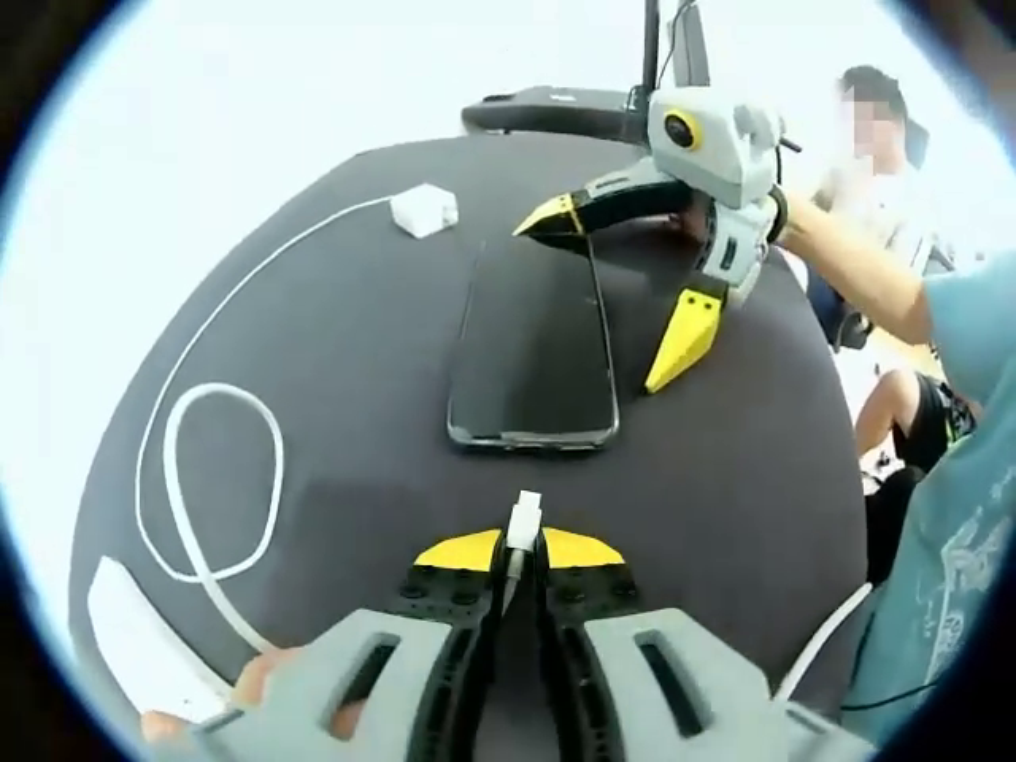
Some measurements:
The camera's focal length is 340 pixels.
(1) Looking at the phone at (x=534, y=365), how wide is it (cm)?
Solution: roughly 8cm
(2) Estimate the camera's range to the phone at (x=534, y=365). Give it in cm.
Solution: roughly 16cm
